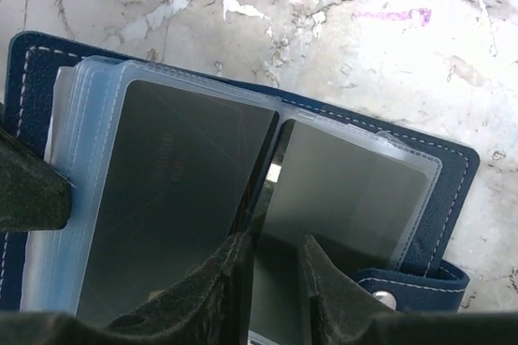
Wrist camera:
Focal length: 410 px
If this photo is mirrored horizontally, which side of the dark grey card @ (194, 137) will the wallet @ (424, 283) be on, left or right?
left
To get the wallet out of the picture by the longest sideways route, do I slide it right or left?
left
